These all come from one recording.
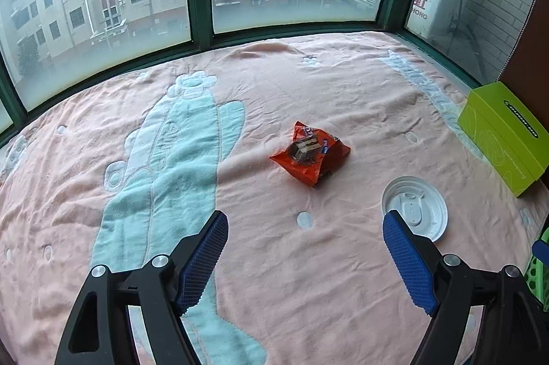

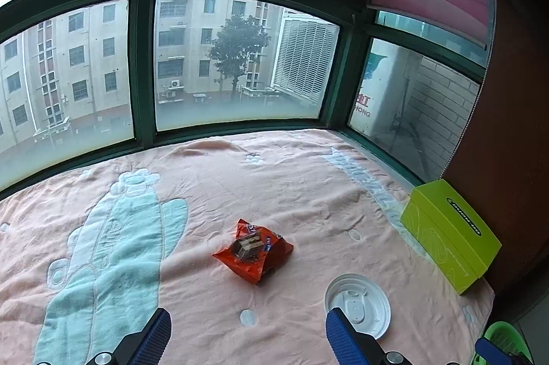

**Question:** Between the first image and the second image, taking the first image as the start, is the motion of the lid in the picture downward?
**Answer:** Yes

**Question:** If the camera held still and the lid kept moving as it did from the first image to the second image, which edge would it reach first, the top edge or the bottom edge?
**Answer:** The bottom edge

